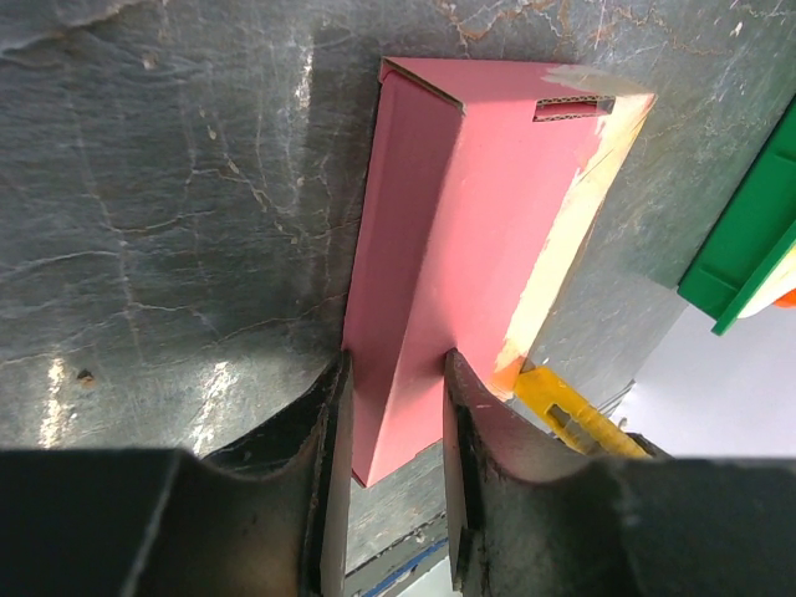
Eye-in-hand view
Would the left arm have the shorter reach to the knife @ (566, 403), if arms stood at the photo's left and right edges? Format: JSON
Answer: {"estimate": "no"}
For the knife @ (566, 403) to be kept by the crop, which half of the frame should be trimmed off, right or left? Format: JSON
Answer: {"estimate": "left"}
